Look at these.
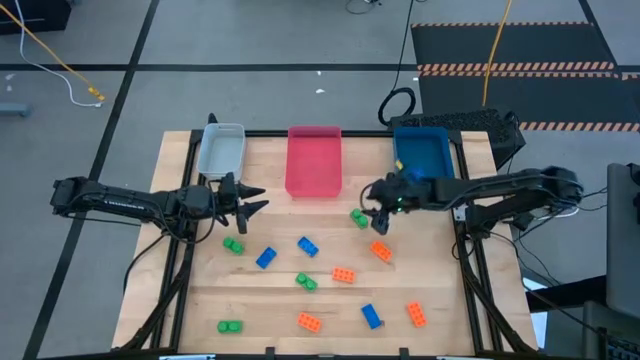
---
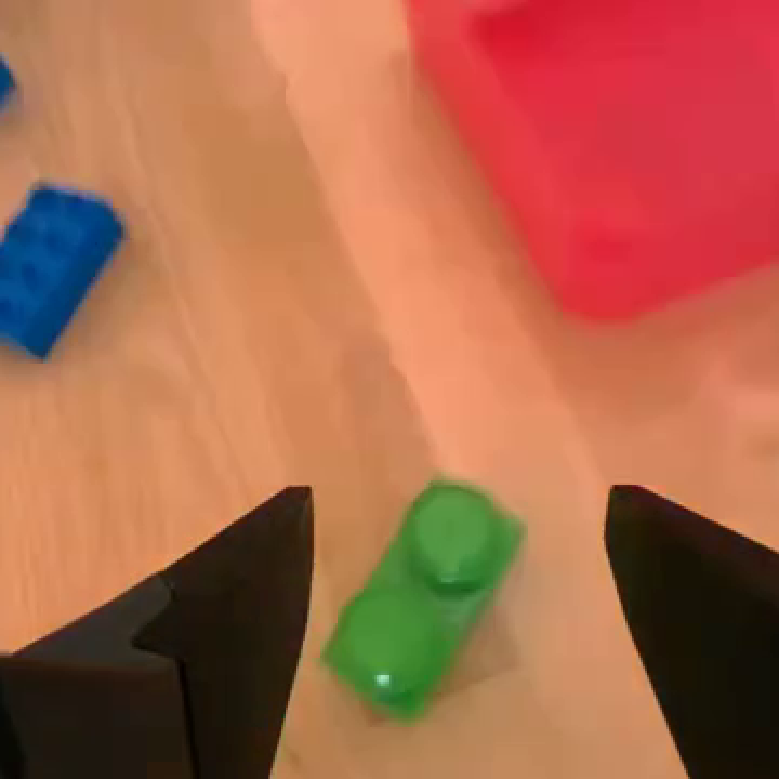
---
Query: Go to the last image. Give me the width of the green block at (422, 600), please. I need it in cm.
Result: Around 2.8 centimetres, I'd say.
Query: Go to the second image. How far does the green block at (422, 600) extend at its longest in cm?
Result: Estimated 5.9 centimetres.
